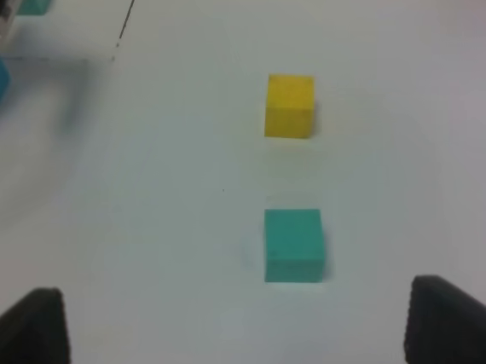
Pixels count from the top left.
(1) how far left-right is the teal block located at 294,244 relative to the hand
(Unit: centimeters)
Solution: Right 5.4 centimeters
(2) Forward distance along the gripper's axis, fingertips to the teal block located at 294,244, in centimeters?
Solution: Approx. 21.5 centimeters
